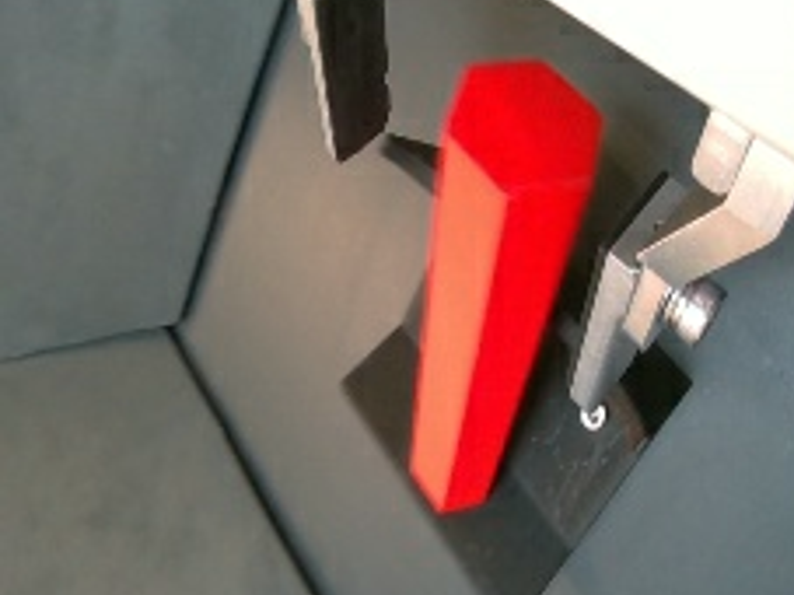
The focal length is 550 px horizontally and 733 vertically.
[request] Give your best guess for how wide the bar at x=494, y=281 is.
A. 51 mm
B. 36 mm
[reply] B
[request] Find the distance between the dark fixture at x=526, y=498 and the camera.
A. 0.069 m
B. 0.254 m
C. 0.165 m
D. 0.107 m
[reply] B
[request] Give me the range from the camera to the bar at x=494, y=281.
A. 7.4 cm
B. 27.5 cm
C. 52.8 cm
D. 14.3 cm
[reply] D
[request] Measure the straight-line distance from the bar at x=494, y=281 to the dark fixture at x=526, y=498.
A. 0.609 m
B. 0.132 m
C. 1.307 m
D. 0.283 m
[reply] B
